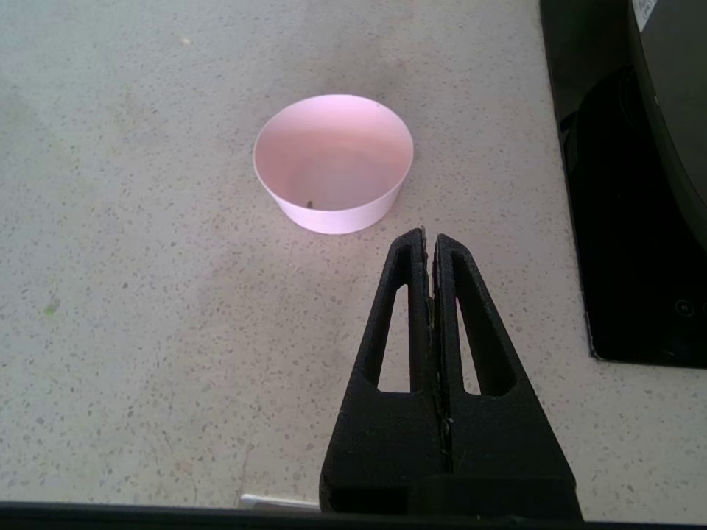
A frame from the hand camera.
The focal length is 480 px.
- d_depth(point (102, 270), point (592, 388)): 58 millimetres.
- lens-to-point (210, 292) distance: 331 millimetres.
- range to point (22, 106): 448 millimetres.
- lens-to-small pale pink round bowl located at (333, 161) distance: 388 millimetres.
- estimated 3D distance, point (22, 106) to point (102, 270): 220 millimetres.
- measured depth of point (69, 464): 276 millimetres.
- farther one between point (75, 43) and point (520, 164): Point (75, 43).
